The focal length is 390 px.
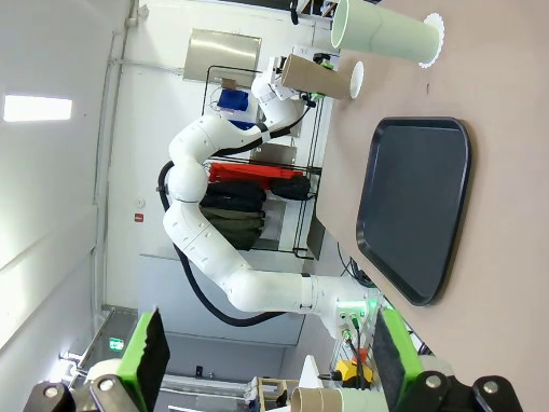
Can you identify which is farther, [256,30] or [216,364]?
[216,364]

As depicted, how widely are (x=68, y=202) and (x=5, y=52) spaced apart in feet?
5.790

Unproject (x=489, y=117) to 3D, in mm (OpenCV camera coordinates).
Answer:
(260, -109, 416)

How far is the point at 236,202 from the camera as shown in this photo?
411.6cm

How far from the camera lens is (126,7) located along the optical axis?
156.56 inches

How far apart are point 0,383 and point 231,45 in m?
4.079

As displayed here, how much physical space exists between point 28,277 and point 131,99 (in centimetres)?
238.1

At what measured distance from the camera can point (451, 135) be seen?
497mm

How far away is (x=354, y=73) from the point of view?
956 mm

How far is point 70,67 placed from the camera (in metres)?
3.115

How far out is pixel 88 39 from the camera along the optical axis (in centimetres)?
334.7

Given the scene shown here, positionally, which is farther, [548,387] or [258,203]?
[258,203]

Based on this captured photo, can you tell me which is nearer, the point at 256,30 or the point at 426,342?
the point at 426,342

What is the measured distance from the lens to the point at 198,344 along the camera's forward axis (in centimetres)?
488.9

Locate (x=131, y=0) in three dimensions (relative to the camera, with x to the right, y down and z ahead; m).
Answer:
(-1.683, -2.466, 3.982)

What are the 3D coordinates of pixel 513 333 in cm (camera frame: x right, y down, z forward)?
(24.2, 12.6, 32.6)

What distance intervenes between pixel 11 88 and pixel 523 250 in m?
3.033

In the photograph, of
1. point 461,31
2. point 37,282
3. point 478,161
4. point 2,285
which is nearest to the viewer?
point 478,161

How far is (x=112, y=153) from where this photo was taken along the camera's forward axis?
4.353 m

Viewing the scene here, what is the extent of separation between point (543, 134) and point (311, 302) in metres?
0.786

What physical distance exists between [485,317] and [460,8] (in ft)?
1.402

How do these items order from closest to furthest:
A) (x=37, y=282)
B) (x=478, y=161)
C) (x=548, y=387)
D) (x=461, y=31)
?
(x=548, y=387) → (x=478, y=161) → (x=461, y=31) → (x=37, y=282)

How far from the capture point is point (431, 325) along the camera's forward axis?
19.03 inches
